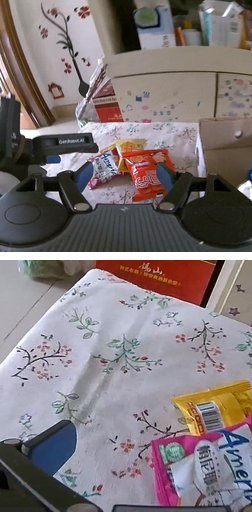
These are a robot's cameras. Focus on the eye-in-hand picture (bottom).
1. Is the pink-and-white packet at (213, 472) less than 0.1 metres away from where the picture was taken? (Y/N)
N
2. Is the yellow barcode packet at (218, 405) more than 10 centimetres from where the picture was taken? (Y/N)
Y
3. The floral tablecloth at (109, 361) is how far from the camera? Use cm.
24.8 centimetres
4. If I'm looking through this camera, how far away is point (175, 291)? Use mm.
501 millimetres
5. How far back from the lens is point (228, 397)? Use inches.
8.7 inches
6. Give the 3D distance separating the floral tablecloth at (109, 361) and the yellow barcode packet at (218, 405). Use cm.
9.5 centimetres
